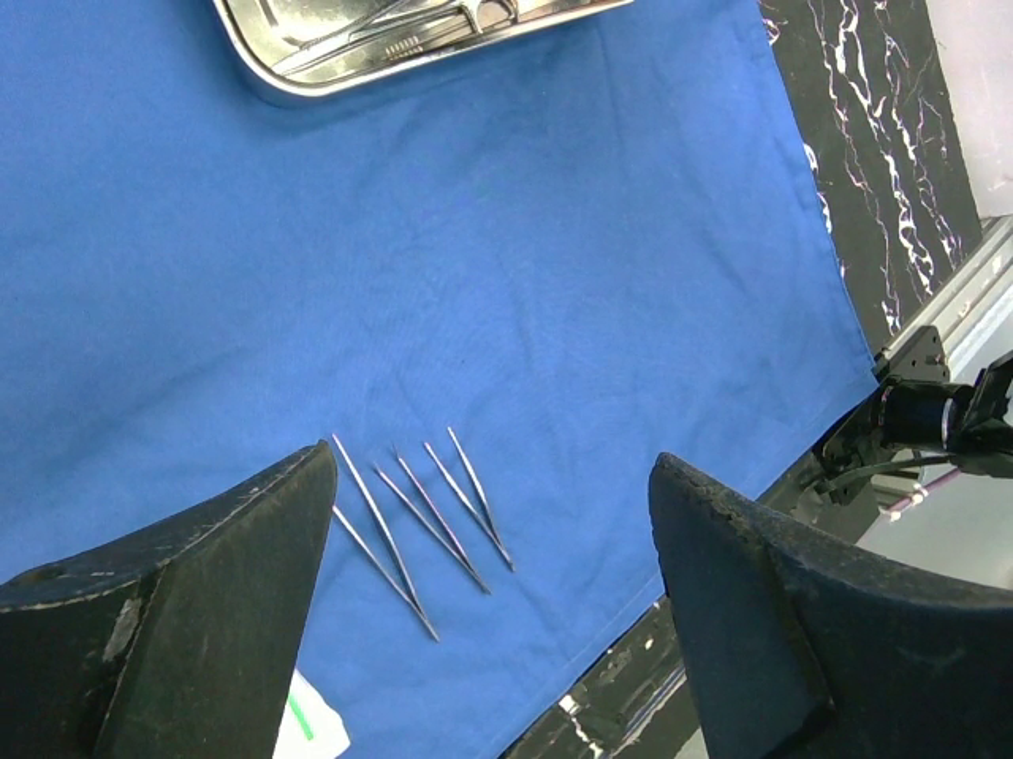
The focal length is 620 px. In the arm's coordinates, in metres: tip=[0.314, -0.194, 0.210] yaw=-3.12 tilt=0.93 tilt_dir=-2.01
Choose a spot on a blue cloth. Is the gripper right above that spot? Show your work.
Blue cloth: at (546, 244)
Going straight down, the gripper lands at: (303, 397)
Error right in the image: about 0.144 m
Error up in the image: about 0.087 m
Image right, in the arm's axes = (cos(yaw), sin(yaw)) = (cos(-3.12), sin(-3.12)) = (-1.000, -0.022)
Image up, in the arm's axes = (-sin(yaw), cos(yaw)) = (0.022, -1.000)
Move = error right * image right + error up * image up = 0.144 * (-1.000, -0.022) + 0.087 * (0.022, -1.000) = (-0.142, -0.090) m
Target = tip + move = (0.314, -0.194) + (-0.142, -0.090) = (0.172, -0.284) m
Distance to move = sqrt((-0.142)^2 + (-0.090)^2) = 0.168 m
Lined up (within 0.02 m)? 0.168 >= 0.02, so no
